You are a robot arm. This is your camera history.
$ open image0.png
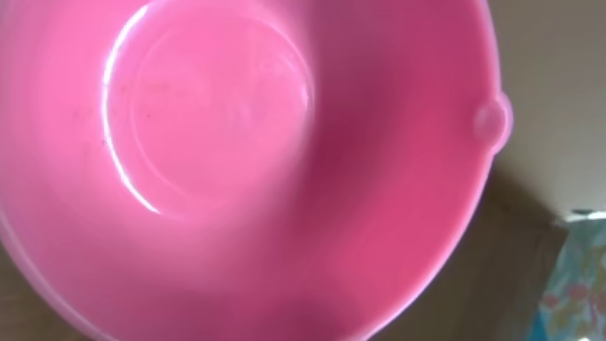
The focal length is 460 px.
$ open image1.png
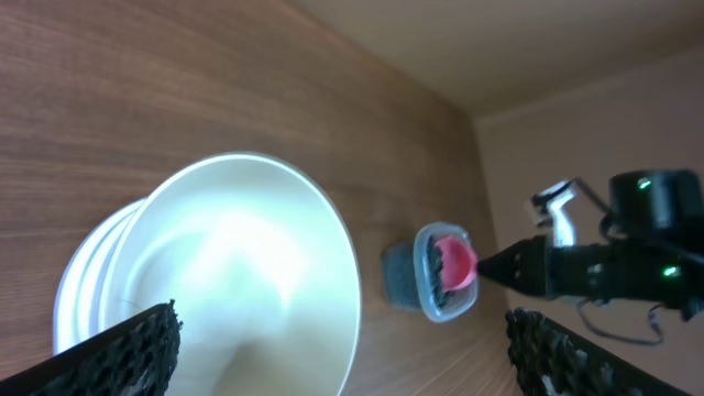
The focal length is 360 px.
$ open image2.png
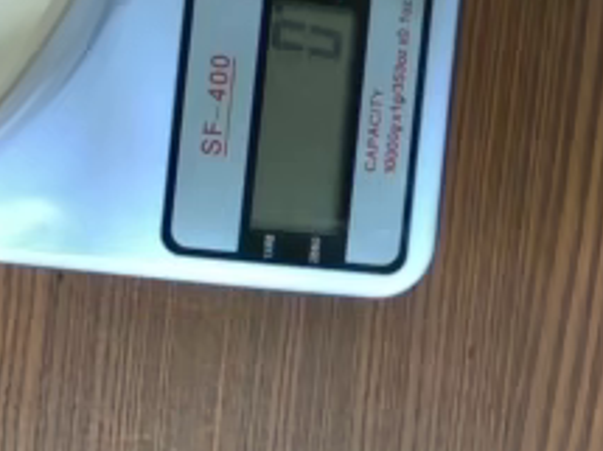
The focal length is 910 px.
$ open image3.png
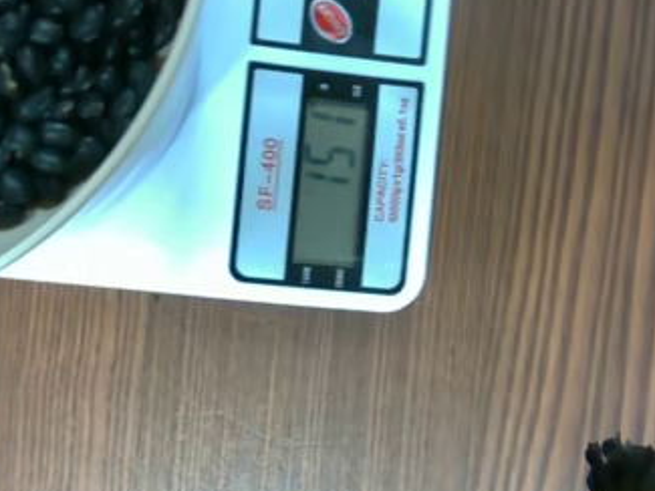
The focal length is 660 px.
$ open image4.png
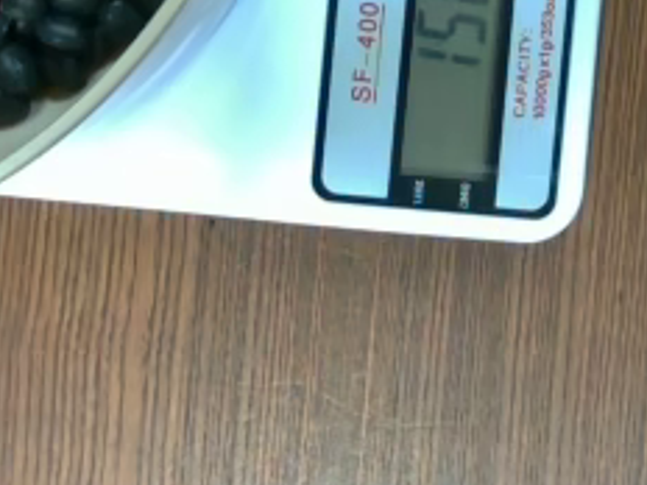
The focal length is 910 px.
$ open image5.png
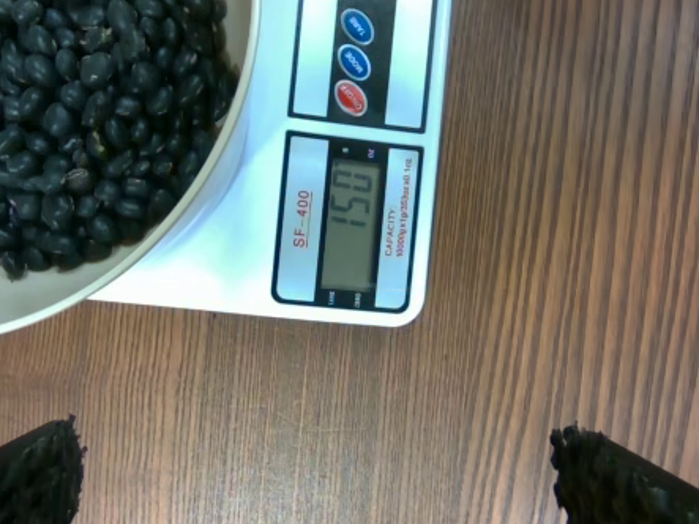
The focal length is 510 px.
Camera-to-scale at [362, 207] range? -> Around 0.205 meters.
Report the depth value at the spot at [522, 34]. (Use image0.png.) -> Around 0.516 meters.
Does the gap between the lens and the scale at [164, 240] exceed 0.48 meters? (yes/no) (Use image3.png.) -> No.
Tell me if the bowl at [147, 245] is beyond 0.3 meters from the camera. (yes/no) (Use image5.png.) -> No.
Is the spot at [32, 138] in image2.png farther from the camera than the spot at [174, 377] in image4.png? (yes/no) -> No.
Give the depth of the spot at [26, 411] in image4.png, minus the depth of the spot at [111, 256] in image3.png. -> 0.040 meters.
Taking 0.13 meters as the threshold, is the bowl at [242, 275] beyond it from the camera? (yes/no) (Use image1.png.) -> Yes.
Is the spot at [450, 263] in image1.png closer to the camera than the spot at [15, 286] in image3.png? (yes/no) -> No.
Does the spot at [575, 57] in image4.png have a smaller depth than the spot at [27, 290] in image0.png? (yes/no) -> Yes.
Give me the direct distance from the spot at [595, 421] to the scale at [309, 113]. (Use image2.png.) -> Around 0.105 meters.
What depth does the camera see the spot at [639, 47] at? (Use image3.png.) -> Around 0.220 meters.
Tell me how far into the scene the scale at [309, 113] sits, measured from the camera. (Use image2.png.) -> Around 0.204 meters.
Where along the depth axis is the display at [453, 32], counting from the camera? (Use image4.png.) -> Around 0.198 meters.
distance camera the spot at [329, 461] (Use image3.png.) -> Around 0.223 meters.
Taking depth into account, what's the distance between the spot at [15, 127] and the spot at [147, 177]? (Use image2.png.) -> Around 0.031 meters.
